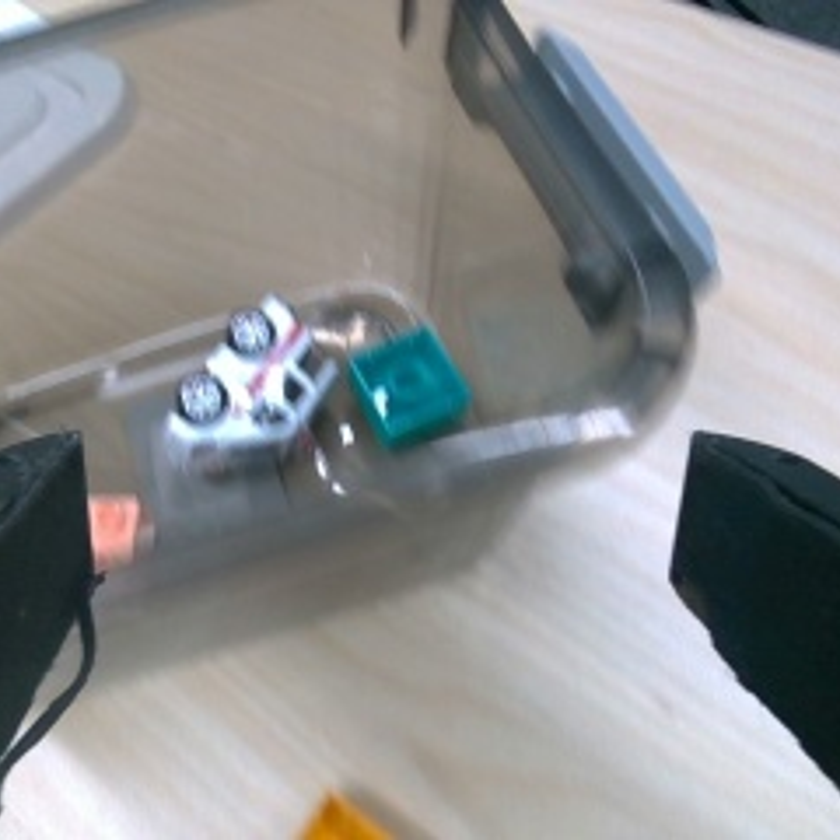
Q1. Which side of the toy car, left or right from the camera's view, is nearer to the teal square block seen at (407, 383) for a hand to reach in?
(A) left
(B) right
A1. (B)

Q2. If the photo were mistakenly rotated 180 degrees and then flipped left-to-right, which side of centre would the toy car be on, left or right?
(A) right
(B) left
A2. (B)

